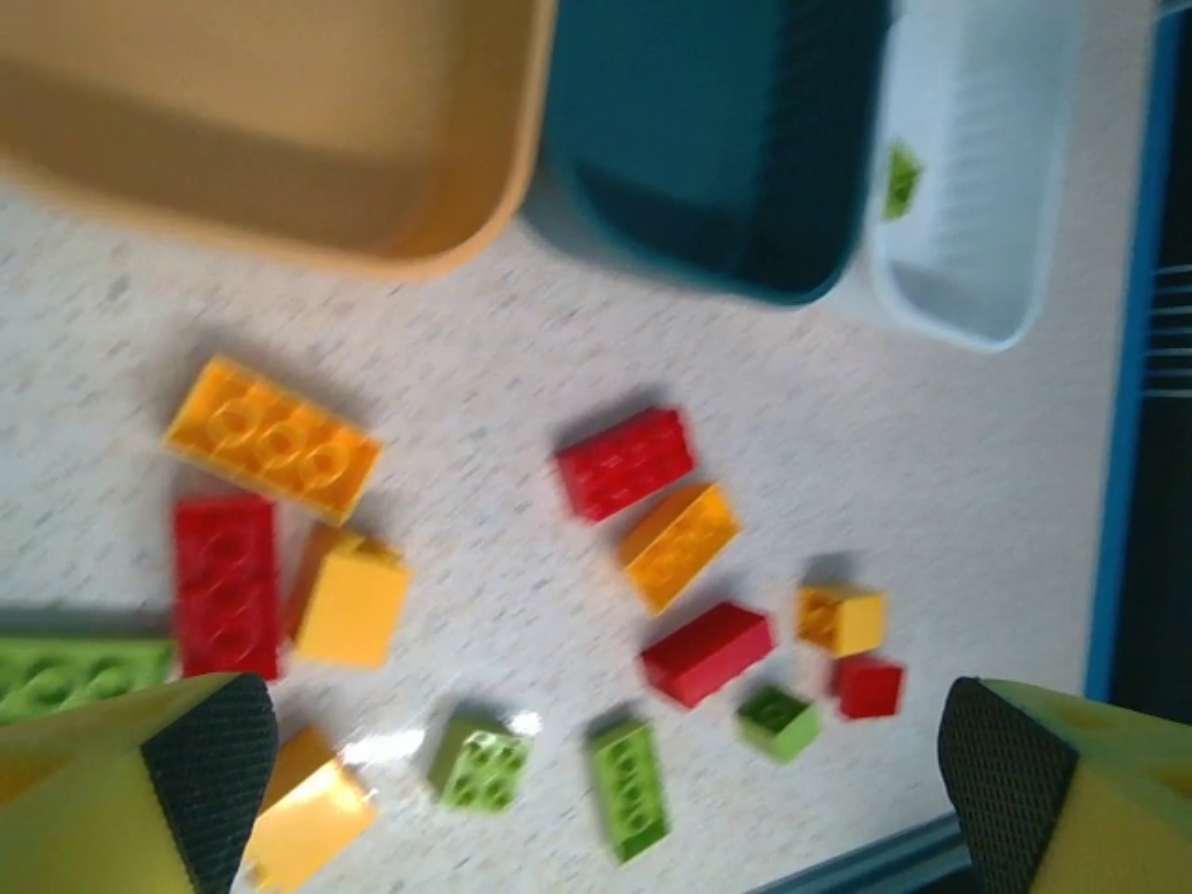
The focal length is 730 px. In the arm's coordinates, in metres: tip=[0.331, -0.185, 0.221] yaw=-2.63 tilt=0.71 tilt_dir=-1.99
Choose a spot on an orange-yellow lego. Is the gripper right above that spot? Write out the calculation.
Orange-yellow lego: pixel (349, 591)
Where the gripper would land: (286, 507)
Offset right in the image ~ 0.013 m
Offset up in the image ~ -0.027 m
Image right, in the arm's axes = (cos(yaw), sin(yaw)) = (cos(-2.63), sin(-2.63)) = (-0.872, -0.490)
Image up, in the arm's axes = (-sin(yaw), cos(yaw)) = (0.490, -0.872)
Move = offset right * image right + offset up * image up = 0.013 * (-0.872, -0.490) + (-0.027) * (0.490, -0.872) = (-0.025, 0.017) m
Target = tip + move = (0.331, -0.185) + (-0.025, 0.017) = (0.306, -0.168) m
Length of the move = sqrt((-0.025)**2 + 0.017**2) = 0.030 m
Lined up (within 0.02 m)? 0.030 >= 0.02, so no
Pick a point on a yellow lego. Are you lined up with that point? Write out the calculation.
Yellow lego: pixel (246, 429)
Where the gripper would land: (286, 507)
Offset right in the image ~ -0.016 m
Offset up in the image ~ 0.029 m
Image right, in the arm's axes = (cos(yaw), sin(yaw)) = (cos(-2.63), sin(-2.63)) = (-0.872, -0.490)
Image up, in the arm's axes = (-sin(yaw), cos(yaw)) = (0.490, -0.872)
Move = offset right * image right + offset up * image up = -0.016 * (-0.872, -0.490) + 0.029 * (0.490, -0.872) = (0.028, -0.017) m
Target = tip + move = (0.331, -0.185) + (0.028, -0.017) = (0.359, -0.202) m
Length of the move = sqrt(0.028**2 + (-0.017)**2) = 0.033 m
Lined up (within 0.02 m)? 0.033 >= 0.02, so no
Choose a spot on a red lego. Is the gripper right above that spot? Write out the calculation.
Red lego: pixel (630, 460)
Where the gripper would land: (286, 507)
Offset right in the image ~ 0.139 m
Offset up in the image ~ 0.011 m
Image right, in the arm's axes = (cos(yaw), sin(yaw)) = (cos(-2.63), sin(-2.63)) = (-0.872, -0.490)
Image up, in the arm's axes = (-sin(yaw), cos(yaw)) = (0.490, -0.872)
Move = offset right * image right + offset up * image up = 0.139 * (-0.872, -0.490) + 0.011 * (0.490, -0.872) = (-0.116, -0.078) m
Target = tip + move = (0.331, -0.185) + (-0.116, -0.078) = (0.215, -0.263) m
Length of the move = sqrt((-0.116)**2 + (-0.078)**2) = 0.140 m
Lined up (within 0.02 m)? 0.140 >= 0.02, so no
